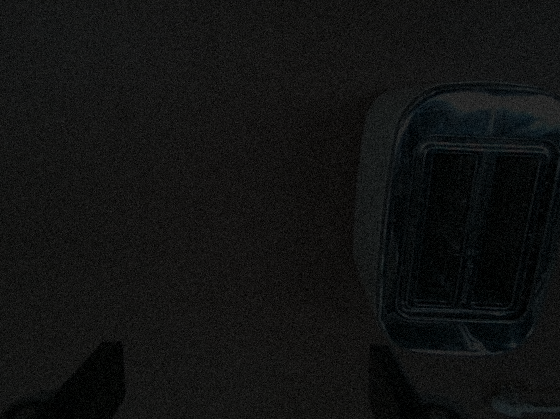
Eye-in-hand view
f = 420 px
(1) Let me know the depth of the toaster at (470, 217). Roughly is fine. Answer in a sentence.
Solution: It's 36 centimeters away.
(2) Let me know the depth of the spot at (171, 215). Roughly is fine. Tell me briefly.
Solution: 55 centimeters or so.
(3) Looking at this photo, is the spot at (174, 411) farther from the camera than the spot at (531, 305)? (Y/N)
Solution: Y
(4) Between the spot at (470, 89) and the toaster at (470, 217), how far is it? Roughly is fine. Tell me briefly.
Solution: Roughly 11 centimeters in a straight line.
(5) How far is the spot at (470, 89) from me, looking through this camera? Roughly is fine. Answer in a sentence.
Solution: I'd estimate 33 centimeters.
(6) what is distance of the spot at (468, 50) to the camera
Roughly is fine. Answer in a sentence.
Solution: It's roughly 49 centimeters from the lens.
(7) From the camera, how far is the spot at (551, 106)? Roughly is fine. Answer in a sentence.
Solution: It's 33 centimeters away.
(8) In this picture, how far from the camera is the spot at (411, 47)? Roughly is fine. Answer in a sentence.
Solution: It's about 49 centimeters away.
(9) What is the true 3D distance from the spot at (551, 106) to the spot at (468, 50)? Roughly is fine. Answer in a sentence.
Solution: It's about 19 centimeters.
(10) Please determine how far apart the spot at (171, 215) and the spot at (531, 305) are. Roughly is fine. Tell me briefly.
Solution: Best guess: 41 centimeters.
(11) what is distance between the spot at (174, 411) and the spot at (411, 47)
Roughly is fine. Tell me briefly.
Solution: Around 61 centimeters.
